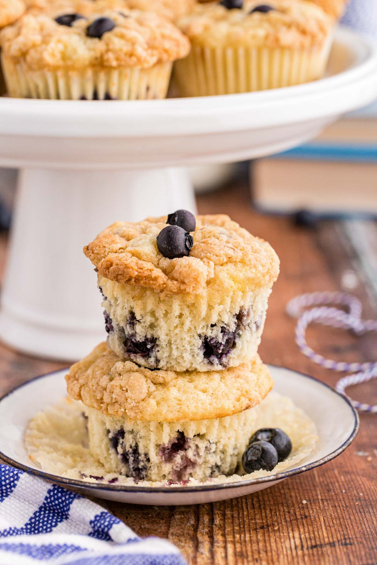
Quick question, how long is the white paper liner at (x=77, y=460)? No need to be exact. Tell me briefly.
Answer:
Around 11 centimetres, longest side.
For this image, determine the depth of the top muffin at (x=183, y=290). No need to be exact. Tell me briefly.
Answer:
Close to 37 centimetres.
Jaw opening for the top muffin at (x=183, y=290)? No need to be exact. Answer in a sentence.
Answer:
I'd estimate 6 centimetres.
Checking: how far is the top muffin at (x=183, y=290) from the fresh blueberry at (x=274, y=440)? No need to be exact. Answer in a sentence.
Answer:
It's about 7 centimetres.
